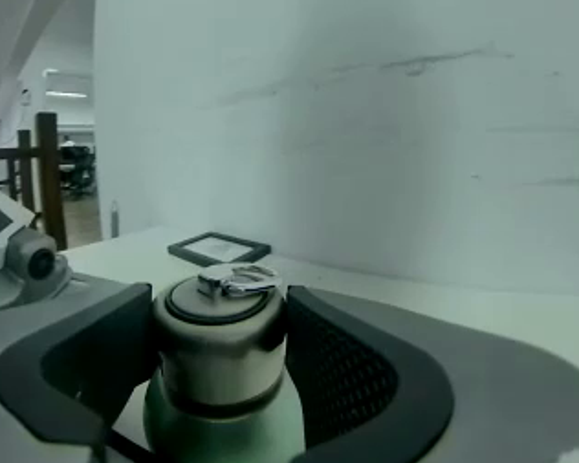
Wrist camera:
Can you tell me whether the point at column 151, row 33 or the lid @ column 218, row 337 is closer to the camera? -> Measured from the camera, the closer of the point at column 151, row 33 and the lid @ column 218, row 337 is the lid @ column 218, row 337.
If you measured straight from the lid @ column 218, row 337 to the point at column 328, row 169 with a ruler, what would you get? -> As the crow flies, the lid @ column 218, row 337 to the point at column 328, row 169 is 357 mm.
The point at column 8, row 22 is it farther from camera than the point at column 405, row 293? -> Yes
